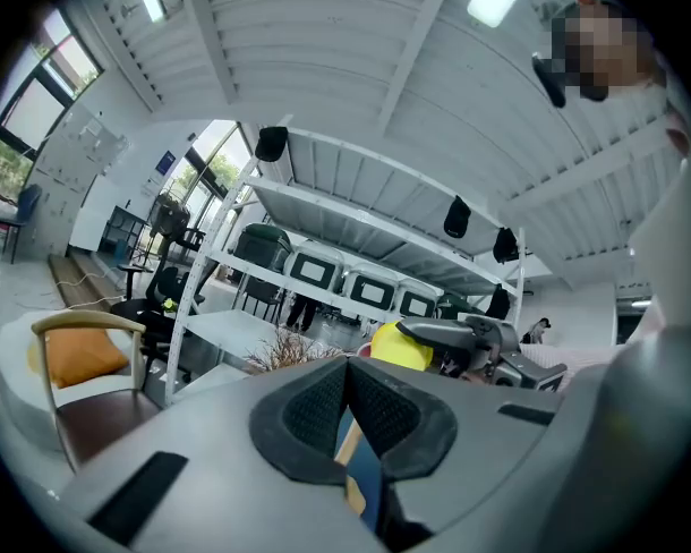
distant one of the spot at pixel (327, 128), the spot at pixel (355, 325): The spot at pixel (355, 325).
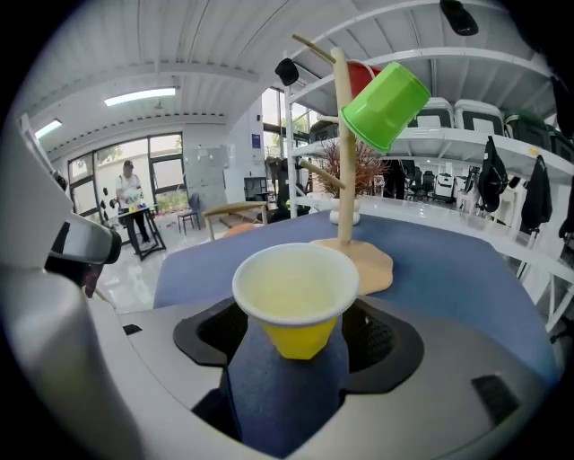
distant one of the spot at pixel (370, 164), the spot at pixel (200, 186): The spot at pixel (200, 186).
